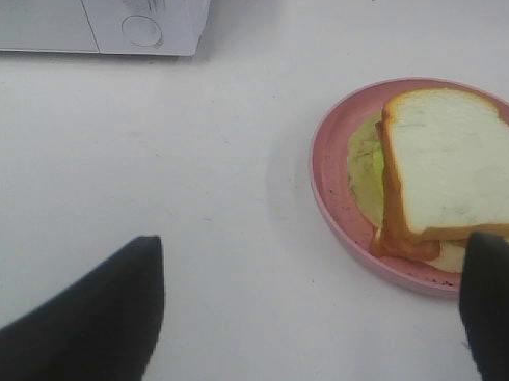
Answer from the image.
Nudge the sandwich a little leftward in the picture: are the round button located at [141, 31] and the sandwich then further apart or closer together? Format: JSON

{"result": "closer together"}

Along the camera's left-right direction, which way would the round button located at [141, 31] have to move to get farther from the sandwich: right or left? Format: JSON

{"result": "left"}

